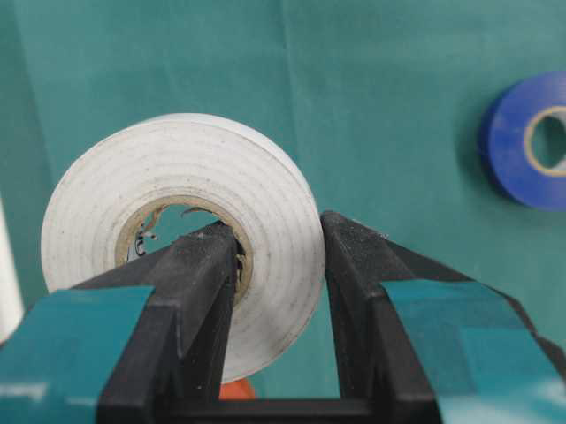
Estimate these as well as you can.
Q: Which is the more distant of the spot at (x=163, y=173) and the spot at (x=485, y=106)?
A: The spot at (x=485, y=106).
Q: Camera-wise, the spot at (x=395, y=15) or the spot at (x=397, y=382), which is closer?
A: The spot at (x=397, y=382).
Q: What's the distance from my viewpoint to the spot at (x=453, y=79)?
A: 31.7 cm.
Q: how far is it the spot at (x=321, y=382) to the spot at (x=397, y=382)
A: 27.1 cm.
